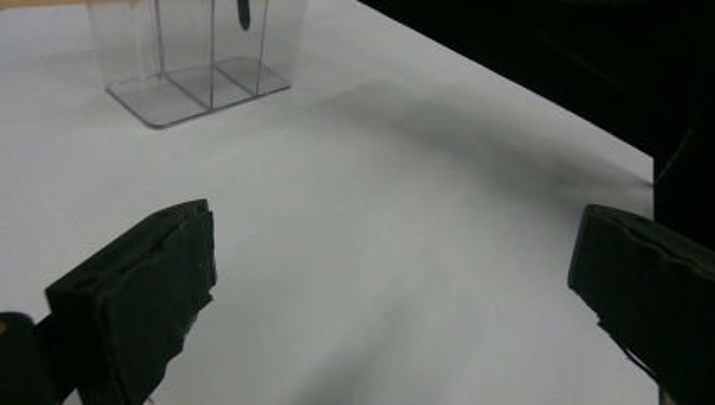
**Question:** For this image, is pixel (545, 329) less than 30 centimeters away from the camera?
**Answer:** Yep

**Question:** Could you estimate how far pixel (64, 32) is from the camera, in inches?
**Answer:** 10.8 inches

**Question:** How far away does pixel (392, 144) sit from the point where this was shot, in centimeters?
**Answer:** 29.1 centimeters

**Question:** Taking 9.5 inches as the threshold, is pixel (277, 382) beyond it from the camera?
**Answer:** Nope

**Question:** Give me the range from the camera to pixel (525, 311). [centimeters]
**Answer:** 20.8 centimeters

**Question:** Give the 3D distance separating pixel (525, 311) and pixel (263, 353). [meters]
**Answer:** 0.147 meters

